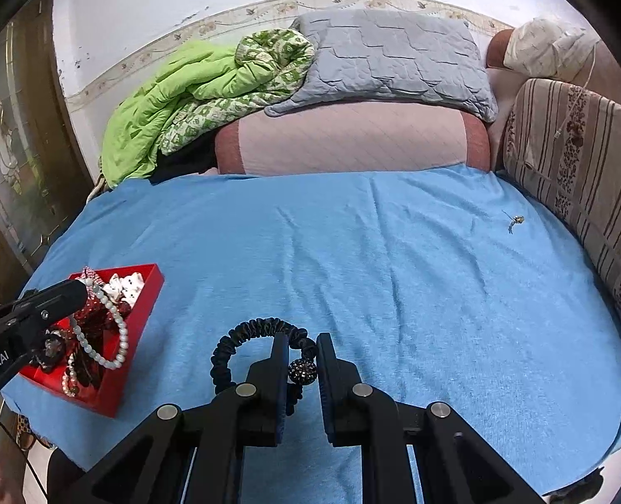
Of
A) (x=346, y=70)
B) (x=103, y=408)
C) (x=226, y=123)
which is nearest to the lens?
(x=103, y=408)

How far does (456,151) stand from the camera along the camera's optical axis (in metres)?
0.575

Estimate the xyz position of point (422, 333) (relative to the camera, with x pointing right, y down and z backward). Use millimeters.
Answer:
(123, 86, -250)

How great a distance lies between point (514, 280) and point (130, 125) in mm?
1047

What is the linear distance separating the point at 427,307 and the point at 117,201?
83.3 centimetres

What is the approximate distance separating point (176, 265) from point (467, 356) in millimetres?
431

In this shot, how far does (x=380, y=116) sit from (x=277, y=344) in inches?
25.41

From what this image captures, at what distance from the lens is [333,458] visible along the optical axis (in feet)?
0.522

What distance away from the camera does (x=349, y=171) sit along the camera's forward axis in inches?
25.45

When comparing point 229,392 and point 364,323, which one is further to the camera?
point 364,323

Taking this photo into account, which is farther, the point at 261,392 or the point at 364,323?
the point at 364,323

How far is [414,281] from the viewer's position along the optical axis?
31.0cm

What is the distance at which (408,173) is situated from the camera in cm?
58.3

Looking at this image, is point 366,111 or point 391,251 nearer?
point 391,251

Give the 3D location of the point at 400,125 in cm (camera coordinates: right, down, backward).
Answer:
(23.3, -33.0, -57.4)

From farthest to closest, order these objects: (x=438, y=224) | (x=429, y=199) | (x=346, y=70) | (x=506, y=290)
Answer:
(x=346, y=70) > (x=429, y=199) > (x=438, y=224) > (x=506, y=290)

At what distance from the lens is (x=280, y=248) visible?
0.392 m

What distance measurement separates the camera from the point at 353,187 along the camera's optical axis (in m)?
0.534

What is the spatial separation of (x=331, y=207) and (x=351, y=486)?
1.413ft

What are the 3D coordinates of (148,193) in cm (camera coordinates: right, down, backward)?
(-46.6, -18.0, -62.5)

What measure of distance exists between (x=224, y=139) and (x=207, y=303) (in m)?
0.525

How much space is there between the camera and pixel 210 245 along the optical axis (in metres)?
0.415

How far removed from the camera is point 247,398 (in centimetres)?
6.9
